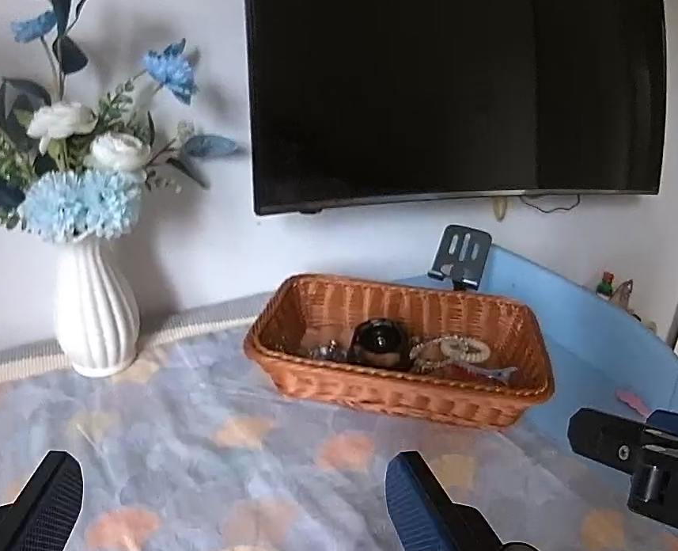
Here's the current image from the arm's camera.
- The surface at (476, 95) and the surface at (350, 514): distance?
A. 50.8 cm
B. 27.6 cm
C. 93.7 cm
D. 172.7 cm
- A.
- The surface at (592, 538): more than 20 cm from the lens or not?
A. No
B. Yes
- B.
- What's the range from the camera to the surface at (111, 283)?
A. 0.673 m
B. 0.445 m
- B.
